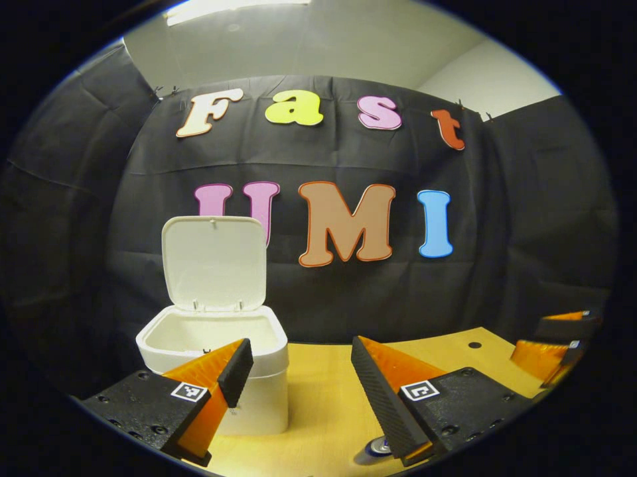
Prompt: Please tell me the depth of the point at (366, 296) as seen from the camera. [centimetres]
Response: About 70.4 centimetres.

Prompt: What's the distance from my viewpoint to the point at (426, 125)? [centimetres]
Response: About 67.6 centimetres.

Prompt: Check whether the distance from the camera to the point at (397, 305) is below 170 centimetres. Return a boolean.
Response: True

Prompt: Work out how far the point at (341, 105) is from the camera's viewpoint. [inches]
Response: About 27.4 inches.

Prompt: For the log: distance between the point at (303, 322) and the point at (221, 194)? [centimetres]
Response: About 58.8 centimetres.

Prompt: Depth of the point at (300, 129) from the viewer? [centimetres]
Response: About 68.4 centimetres.

